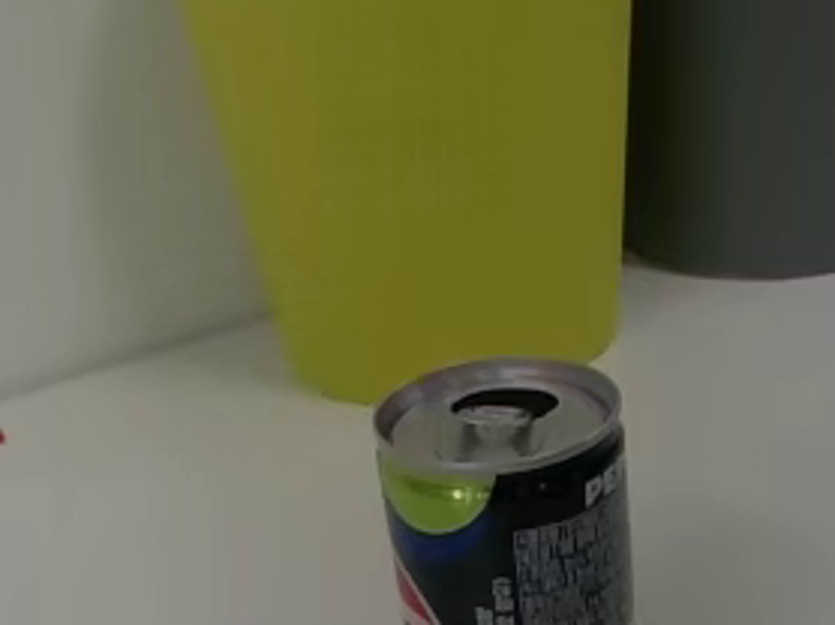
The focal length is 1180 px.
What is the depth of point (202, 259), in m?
0.60
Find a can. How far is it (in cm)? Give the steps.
Location: (509, 518)
Edges: (403, 613), (628, 595)
Size in pixels = √((628 - 403)² + (613 - 595)²) = 226 px
Real size ≈ 4.9 cm
Distance = focal length · real size / size in pixels = 1180 · 4.9 / 226 = 25.6 cm
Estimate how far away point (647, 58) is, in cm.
56.5
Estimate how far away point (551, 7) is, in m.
0.44
